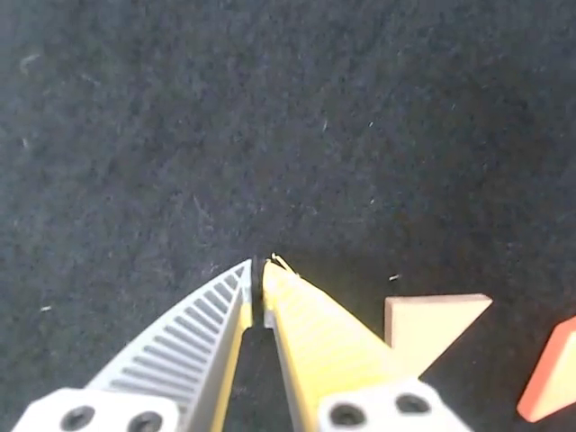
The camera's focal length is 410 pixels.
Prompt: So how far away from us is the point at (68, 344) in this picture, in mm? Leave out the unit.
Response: 133

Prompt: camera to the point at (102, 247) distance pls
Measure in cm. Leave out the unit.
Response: 13.0

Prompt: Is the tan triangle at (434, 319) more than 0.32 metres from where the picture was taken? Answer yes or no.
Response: No

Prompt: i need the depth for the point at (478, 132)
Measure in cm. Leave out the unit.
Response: 13.5

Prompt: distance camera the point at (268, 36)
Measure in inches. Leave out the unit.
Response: 5.0

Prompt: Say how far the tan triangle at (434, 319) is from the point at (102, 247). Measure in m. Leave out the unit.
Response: 0.109

